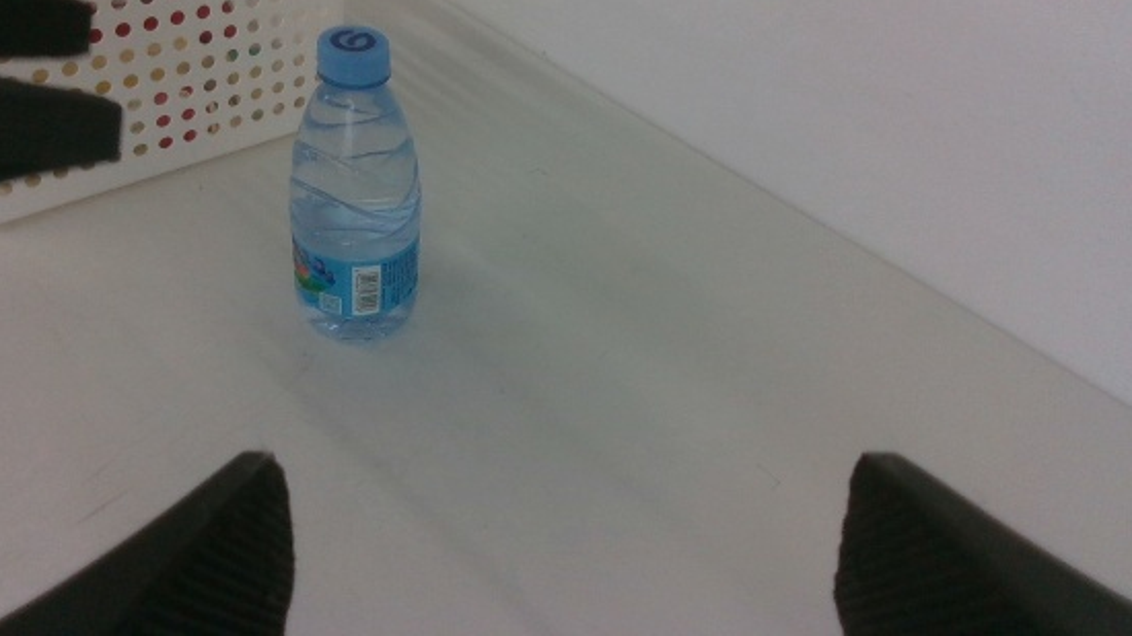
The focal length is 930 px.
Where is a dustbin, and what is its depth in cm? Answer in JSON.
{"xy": [134, 19], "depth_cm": 50.4}
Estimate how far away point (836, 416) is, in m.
0.497
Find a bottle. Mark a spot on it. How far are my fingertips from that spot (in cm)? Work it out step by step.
Where the fingertips would meet: at (567, 521), depth ≈ 11.9 cm
Bottle: at (359, 184), depth ≈ 42.9 cm
Forward = object depth - fingertip depth = 42.9 - 11.9 = 31.0 cm
Right of the fingertips ≈ -7.7 cm
Down from the fingertips ≈ -7.2 cm
Straight-line distance = √(forward² + right² + down²) = √(31.0² + (-7.7)² + (-7.2)²) = 32.7 cm
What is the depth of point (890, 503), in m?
0.103
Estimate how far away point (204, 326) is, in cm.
49.3
